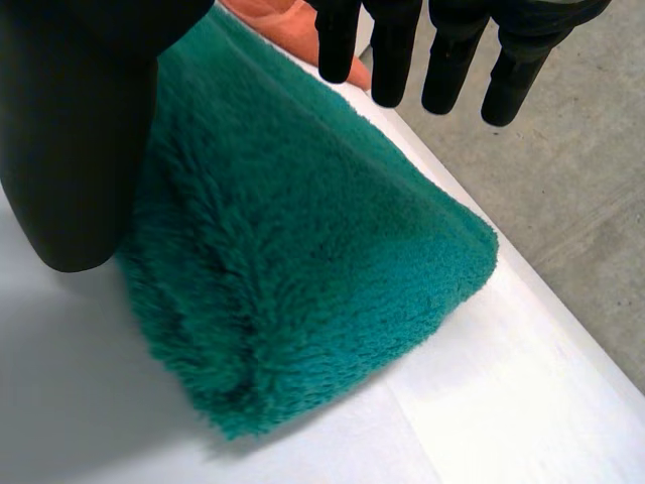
If I'm looking through this camera, how far away is the orange cloth at pixel (287, 25)? -> Around 46.1 centimetres.
If I'm looking through this camera, how far away is the point at (494, 195)? -> Around 67.0 centimetres.
If I'm looking through this camera, how far away is the point at (628, 217)? -> Around 54.8 centimetres.
If I'm looking through this camera, how far away is the point at (617, 202)? -> Around 55.8 centimetres.
If I'm looking through this camera, how far away is the point at (515, 247)? -> Around 64.1 centimetres.
If I'm looking through this camera, how far away is the point at (565, 350)? -> Around 38.0 centimetres.
I need to know: is the point at (551, 120) over 100 centimetres from the camera? -> No.
Can you tell how far the point at (591, 288) is from the camera? -> Around 56.9 centimetres.
